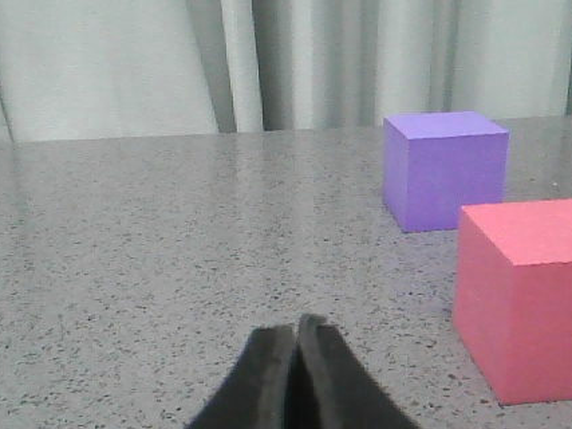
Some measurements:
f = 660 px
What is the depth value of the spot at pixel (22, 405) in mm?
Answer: 260
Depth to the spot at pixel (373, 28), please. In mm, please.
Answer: 652
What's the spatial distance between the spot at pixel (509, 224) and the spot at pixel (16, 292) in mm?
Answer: 250
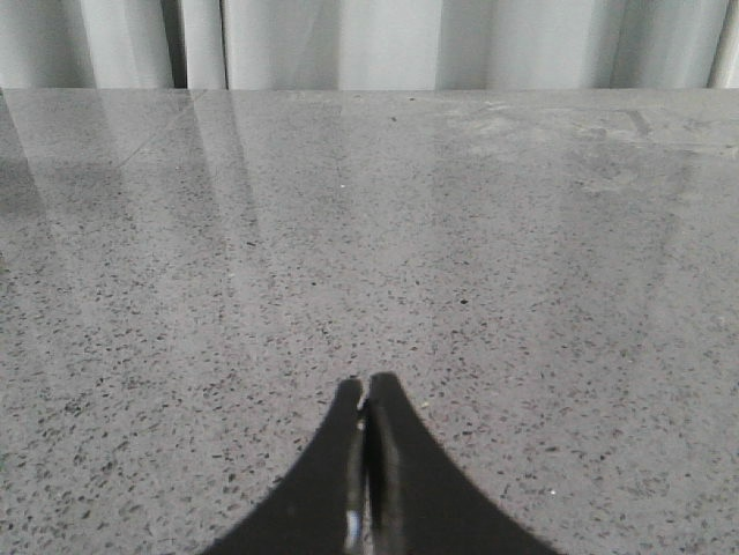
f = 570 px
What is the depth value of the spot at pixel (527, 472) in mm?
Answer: 186
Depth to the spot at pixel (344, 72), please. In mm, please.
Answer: 632
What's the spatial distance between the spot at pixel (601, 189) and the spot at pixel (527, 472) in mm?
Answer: 255
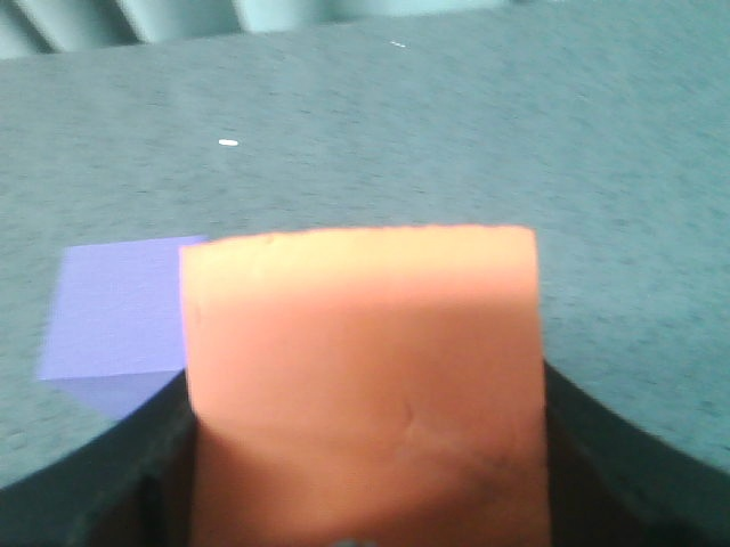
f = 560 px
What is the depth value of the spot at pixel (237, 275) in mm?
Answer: 85
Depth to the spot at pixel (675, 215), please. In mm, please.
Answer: 291
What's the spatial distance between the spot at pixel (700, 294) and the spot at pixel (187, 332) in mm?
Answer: 259
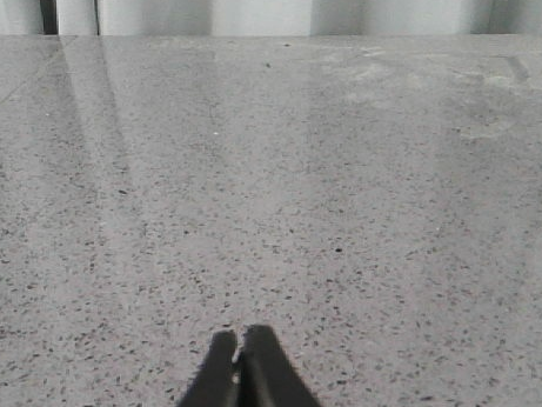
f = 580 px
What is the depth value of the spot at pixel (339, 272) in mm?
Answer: 257
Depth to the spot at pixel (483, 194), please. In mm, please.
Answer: 322
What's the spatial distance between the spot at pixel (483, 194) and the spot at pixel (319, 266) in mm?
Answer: 117
